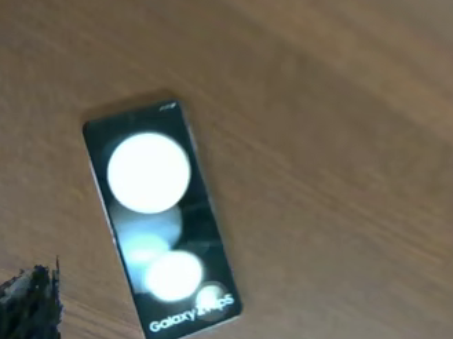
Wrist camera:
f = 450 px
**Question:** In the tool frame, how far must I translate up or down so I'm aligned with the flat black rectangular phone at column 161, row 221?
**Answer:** Move 12 centimetres down.

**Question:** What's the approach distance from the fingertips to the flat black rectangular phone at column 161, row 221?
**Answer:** Close to 19 centimetres.

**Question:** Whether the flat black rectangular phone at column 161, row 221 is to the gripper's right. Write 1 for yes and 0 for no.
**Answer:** 0

